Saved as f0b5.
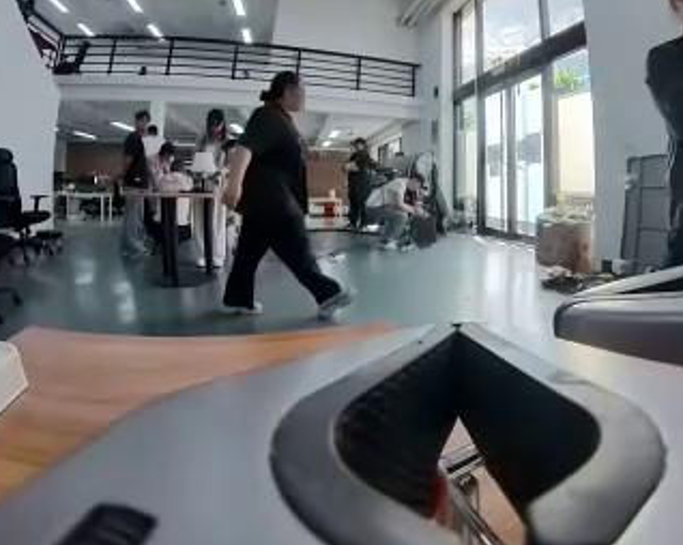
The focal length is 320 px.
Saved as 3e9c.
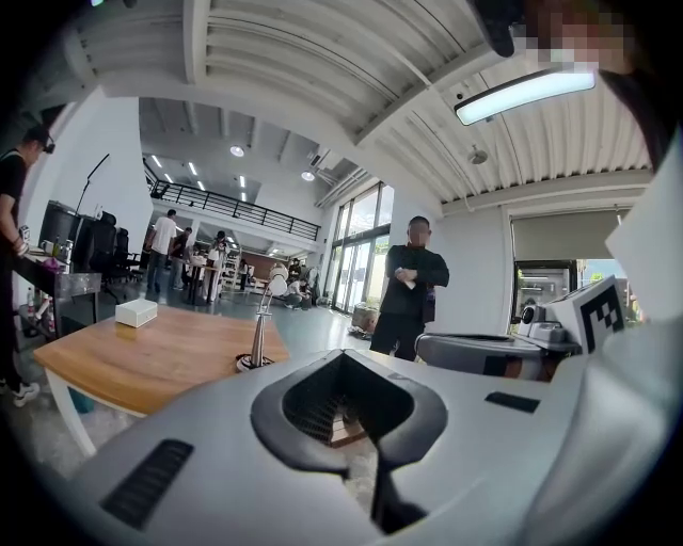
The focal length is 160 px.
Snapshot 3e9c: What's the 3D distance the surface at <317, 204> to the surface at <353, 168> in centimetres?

That's roughly 266 centimeters.

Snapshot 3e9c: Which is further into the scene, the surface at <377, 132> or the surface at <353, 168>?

The surface at <353, 168>.

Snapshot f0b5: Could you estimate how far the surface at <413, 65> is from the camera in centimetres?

Around 594 centimeters.

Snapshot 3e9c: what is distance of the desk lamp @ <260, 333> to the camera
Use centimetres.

It's roughly 58 centimeters from the lens.

